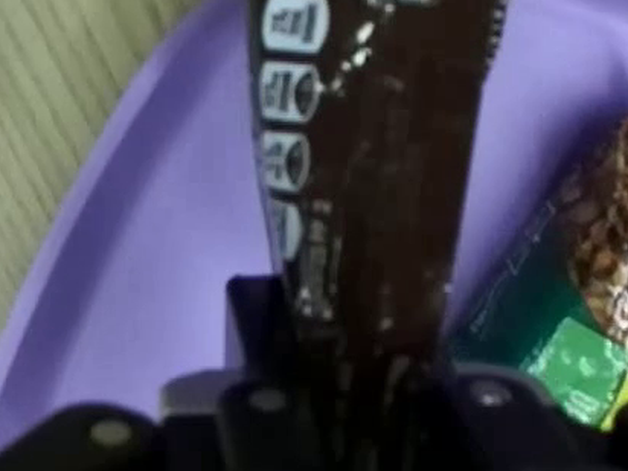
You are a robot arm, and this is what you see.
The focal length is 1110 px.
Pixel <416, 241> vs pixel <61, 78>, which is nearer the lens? Pixel <416, 241>
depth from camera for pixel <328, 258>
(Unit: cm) 13.8 centimeters
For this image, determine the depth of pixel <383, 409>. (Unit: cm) 14.4 centimeters
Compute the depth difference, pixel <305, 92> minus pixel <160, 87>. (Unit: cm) -6.5 centimeters
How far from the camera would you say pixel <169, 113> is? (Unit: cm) 20.2 centimeters
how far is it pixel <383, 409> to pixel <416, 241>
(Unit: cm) 2.2 centimeters
